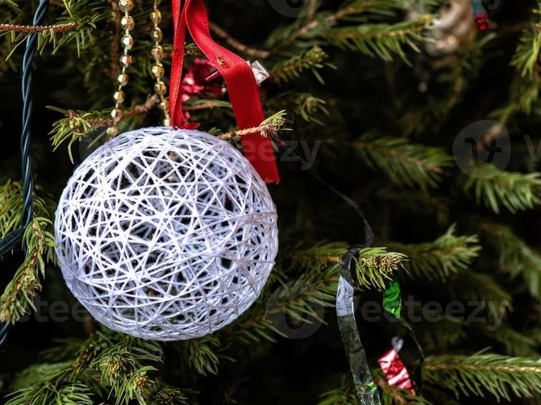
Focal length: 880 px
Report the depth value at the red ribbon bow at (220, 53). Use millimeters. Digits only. 321
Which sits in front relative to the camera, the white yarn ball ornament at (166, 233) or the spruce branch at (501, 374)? white yarn ball ornament
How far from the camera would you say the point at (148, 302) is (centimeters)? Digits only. 29.5
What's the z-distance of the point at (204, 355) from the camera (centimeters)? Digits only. 33.9
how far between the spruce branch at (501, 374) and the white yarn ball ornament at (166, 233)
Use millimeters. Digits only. 146
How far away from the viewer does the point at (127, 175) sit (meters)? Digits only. 0.299
